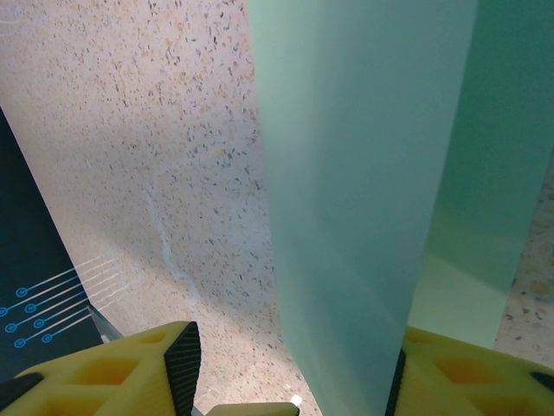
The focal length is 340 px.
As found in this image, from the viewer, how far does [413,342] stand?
74 millimetres

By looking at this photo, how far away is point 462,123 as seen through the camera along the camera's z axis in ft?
0.288

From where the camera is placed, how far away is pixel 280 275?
0.169 metres

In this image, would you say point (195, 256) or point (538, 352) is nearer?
point (538, 352)

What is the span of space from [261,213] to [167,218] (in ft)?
0.355

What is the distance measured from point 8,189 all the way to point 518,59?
75.6cm

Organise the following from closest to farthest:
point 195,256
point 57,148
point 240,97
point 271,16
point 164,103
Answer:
point 271,16, point 240,97, point 164,103, point 195,256, point 57,148

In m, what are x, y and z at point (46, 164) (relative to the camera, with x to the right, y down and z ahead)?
(-0.320, -0.065, 0.462)

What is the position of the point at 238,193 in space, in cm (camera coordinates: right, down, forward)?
(-2.0, -0.9, 17.1)

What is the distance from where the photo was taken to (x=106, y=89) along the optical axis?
0.762ft

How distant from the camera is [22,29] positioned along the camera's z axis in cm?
31.0

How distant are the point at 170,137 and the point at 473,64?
0.159m

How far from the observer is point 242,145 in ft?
0.505

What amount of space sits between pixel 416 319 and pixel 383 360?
1.95 inches

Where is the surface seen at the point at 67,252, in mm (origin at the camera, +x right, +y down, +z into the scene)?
(-427, 83, 679)

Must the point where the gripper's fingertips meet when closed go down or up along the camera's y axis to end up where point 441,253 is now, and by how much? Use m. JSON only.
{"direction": "up", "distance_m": 0.021}

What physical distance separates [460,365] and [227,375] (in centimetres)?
25.5

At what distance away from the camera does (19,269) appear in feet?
2.061

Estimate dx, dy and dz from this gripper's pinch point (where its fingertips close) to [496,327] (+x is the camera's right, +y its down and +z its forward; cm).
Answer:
(6.6, 0.1, 1.0)

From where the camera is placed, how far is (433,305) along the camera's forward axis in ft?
0.380

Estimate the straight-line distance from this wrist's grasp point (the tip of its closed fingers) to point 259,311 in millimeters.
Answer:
113

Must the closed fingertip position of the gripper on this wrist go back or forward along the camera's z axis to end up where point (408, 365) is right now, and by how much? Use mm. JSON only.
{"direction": "back", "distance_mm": 27}

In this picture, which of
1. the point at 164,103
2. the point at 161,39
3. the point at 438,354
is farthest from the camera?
the point at 164,103

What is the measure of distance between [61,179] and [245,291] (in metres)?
0.356

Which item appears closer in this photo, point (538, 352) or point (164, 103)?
point (538, 352)

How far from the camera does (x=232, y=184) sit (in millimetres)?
171

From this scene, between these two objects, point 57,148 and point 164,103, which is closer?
point 164,103
